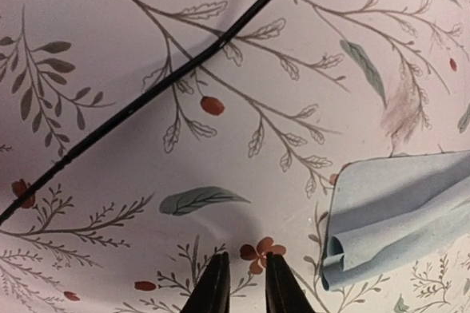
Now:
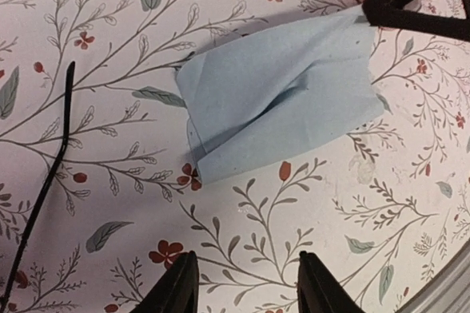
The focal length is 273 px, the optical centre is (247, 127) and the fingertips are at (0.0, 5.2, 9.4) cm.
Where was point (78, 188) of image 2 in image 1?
[200, 120]
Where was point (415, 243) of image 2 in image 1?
out of view
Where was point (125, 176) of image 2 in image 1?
[277, 140]
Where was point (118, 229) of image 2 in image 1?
[224, 202]
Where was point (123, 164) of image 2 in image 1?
[284, 122]
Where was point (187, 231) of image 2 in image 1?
[301, 237]
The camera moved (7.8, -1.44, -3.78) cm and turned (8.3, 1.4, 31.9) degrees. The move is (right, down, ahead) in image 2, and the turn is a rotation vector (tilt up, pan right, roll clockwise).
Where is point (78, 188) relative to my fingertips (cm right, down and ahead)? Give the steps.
Same point in image 1: (200, 120)
Lens distortion: too large to triangulate
Depth ≈ 12.6 cm
Right of the camera ≈ -9.1 cm
Down from the camera ≈ 3.3 cm
From the fingertips = (right, down, depth) - fingertips = (-9.1, 3.3, 12.6) - (0.0, 5.2, 9.4) = (-9.1, -1.9, 3.2) cm
Between the fingers? no
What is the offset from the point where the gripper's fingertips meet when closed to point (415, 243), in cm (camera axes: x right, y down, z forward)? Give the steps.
Same point in image 1: out of view, so can't triangulate
Depth ≈ 17.8 cm
Right of the camera ≈ 13.6 cm
Down from the camera ≈ 9.5 cm
From the fingertips = (right, down, depth) - fingertips = (13.6, 9.5, 17.8) - (0.0, 5.2, 9.4) = (13.6, 4.3, 8.4) cm
Between the fingers? no
